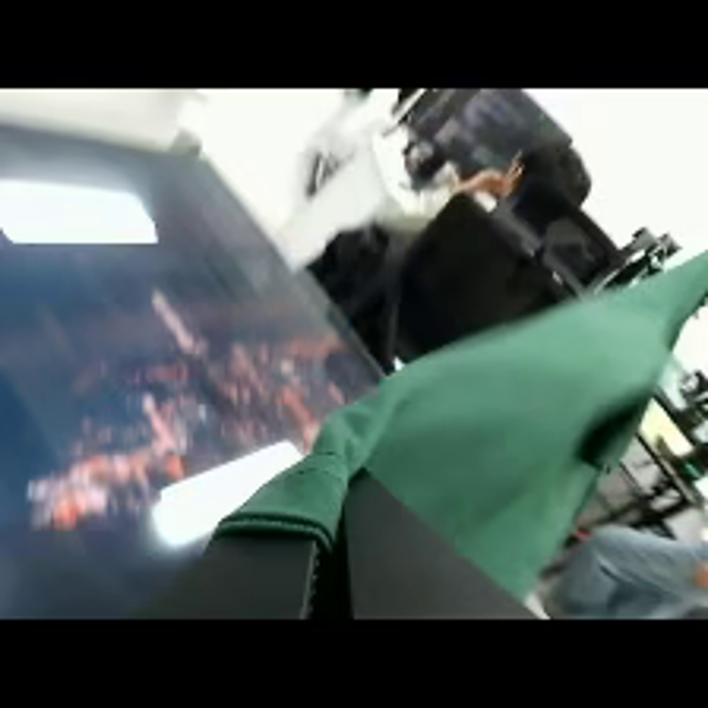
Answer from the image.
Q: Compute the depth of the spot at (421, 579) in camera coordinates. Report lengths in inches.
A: ~4.7in
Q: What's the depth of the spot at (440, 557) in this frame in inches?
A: ~4.9in
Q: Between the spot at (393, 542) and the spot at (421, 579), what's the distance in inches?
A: ~0.5in
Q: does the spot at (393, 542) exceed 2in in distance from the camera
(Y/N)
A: Y
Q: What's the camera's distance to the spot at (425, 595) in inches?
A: ~4.6in
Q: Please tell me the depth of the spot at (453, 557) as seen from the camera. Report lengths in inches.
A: ~5.0in
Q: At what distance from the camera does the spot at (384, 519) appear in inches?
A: ~5.4in
